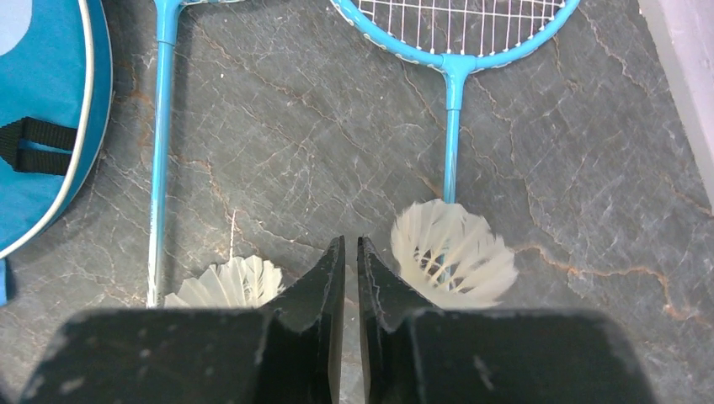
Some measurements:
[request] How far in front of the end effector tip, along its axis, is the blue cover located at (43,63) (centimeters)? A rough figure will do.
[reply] 7cm
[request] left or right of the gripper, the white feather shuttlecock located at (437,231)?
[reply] Right
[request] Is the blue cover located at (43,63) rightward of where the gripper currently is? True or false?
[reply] False
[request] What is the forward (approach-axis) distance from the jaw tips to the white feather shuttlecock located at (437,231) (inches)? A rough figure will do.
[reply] 2in
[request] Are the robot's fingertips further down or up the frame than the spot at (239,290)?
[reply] Up
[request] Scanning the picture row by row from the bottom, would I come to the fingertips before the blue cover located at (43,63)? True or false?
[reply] True
